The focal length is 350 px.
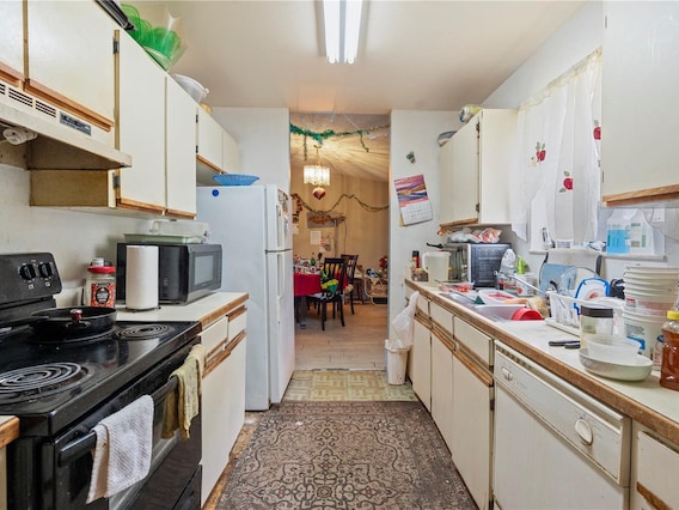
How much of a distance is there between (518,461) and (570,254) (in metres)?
1.21

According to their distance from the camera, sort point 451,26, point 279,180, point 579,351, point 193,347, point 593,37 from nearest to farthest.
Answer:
point 579,351 < point 193,347 < point 593,37 < point 451,26 < point 279,180

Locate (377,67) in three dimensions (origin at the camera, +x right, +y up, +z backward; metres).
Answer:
(0.28, 1.36, -2.51)

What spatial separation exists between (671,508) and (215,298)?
75.6 inches

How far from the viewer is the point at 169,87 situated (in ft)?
6.11

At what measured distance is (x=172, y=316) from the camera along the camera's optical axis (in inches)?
60.1

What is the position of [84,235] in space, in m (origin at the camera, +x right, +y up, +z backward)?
(-1.21, 0.09, -1.66)

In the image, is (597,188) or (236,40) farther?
(236,40)

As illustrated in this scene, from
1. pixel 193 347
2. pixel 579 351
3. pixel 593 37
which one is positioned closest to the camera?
pixel 579 351

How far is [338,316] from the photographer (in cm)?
569

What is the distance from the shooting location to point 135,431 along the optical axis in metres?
0.85

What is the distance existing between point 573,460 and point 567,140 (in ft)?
4.86

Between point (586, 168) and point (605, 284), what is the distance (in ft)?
1.92

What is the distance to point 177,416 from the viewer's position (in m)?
1.11

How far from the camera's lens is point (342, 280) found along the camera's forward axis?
17.7 ft

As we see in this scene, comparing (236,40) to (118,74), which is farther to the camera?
(236,40)

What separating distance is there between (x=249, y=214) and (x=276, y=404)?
55.8 inches

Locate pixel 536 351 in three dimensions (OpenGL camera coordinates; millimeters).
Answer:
(638, -312, -1107)

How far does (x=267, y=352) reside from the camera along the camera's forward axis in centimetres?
254

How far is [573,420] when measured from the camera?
927 millimetres

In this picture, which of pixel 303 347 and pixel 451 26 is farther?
pixel 303 347

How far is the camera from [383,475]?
5.99 ft

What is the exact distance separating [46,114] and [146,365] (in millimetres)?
863
